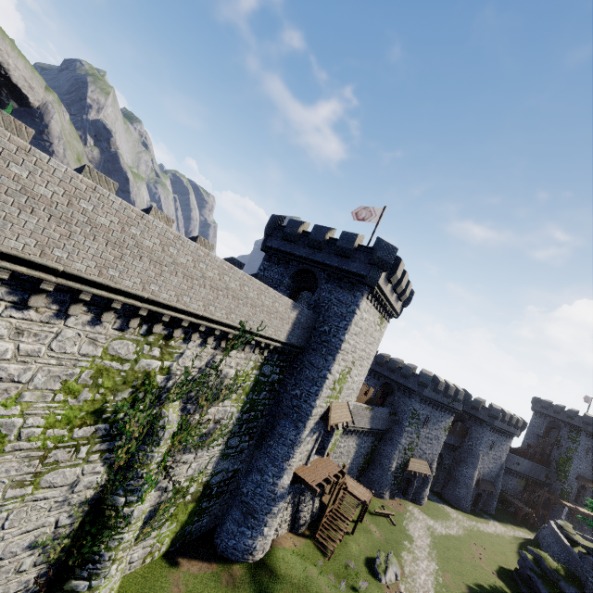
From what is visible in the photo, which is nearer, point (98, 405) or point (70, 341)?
point (70, 341)

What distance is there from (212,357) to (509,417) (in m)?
55.7

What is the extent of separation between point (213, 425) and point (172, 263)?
10.4 metres

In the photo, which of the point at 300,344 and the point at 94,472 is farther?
the point at 300,344

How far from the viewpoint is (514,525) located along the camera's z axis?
4988 cm

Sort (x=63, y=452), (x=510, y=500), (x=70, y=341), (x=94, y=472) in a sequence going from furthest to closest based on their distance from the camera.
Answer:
(x=510, y=500), (x=94, y=472), (x=63, y=452), (x=70, y=341)

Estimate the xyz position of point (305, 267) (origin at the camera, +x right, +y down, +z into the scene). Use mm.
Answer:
(703, -2332, 23688)

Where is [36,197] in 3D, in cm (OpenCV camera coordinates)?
(-646, -245, 737)

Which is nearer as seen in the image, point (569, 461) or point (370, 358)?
point (370, 358)

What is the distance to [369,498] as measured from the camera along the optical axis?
28.9 metres

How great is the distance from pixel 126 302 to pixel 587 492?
90534 millimetres

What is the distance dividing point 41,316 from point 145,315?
3161 mm

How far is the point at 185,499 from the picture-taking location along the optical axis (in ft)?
55.8

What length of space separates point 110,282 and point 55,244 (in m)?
1.83

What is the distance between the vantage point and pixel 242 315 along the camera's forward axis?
1503 cm

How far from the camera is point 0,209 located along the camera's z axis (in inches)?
273

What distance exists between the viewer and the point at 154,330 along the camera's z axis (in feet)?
38.0

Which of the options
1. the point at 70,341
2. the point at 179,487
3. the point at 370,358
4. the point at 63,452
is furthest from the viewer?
the point at 370,358

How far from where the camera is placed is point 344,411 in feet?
82.0

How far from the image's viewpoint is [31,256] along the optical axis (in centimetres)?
764

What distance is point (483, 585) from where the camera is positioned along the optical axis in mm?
29406

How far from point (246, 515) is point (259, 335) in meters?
12.4

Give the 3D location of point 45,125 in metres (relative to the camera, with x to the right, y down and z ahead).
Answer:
(-61.92, -42.23, 73.25)
